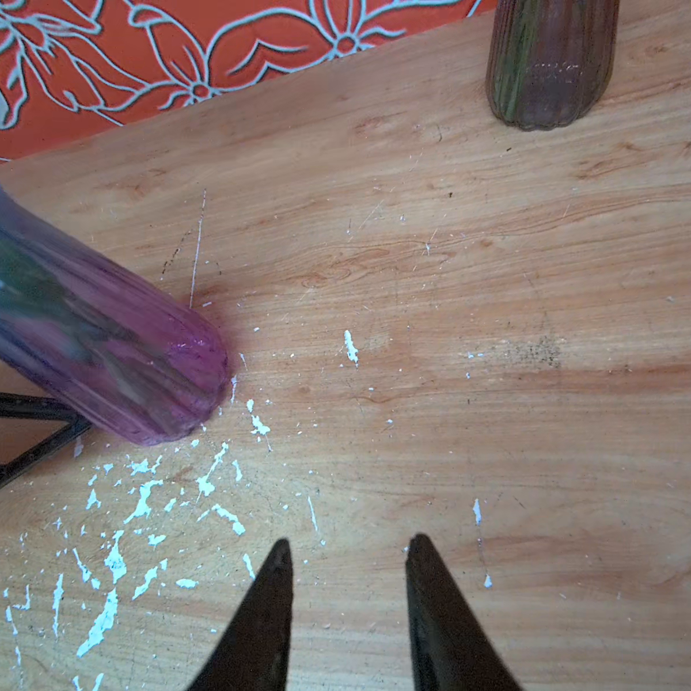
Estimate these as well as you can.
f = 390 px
If the gripper moves 150 millimetres in the direction it points, is it still short of the brown vase seen at column 551, row 60, or not? Return a boolean.
True
Is the target, the brown vase seen at column 551, row 60, left or right of where the fingers are?
Right.
Does the robot need to move its hand up or down, as its camera sees things, to point at the brown vase seen at column 551, row 60?
Up.
